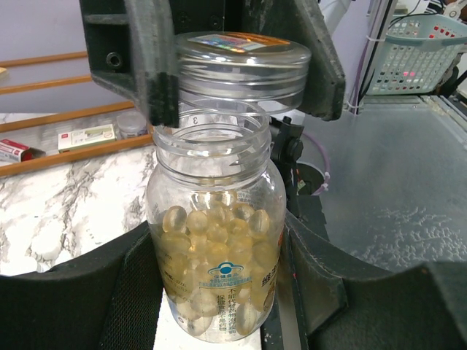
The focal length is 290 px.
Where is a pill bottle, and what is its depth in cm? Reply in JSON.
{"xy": [216, 191], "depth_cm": 8.9}
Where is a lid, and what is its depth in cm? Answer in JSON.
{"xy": [244, 67], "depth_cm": 6.8}
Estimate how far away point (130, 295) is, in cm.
8.3
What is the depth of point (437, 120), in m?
0.741
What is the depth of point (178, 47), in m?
0.071
